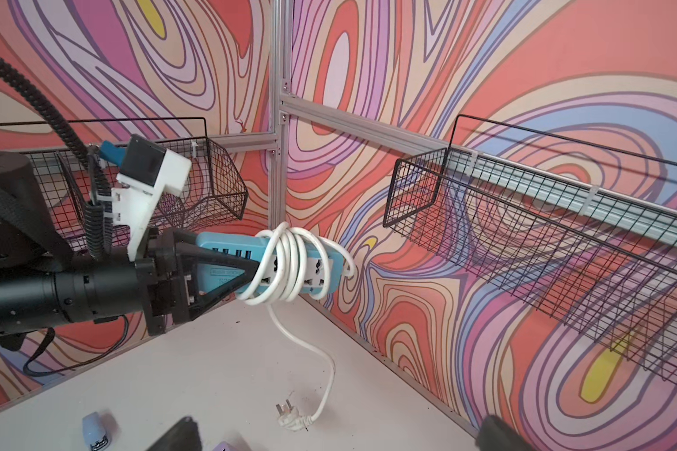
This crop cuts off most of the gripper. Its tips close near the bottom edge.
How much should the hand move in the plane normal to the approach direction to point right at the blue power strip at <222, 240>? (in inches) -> You'd move 4.5 in left and 0.9 in down.
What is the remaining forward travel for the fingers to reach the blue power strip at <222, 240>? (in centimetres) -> Around 20.7 cm forward.
